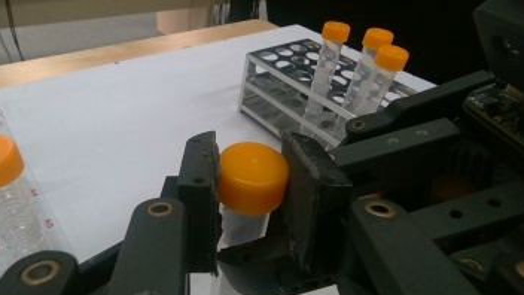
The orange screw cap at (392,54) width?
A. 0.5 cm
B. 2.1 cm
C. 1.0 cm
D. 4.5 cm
B
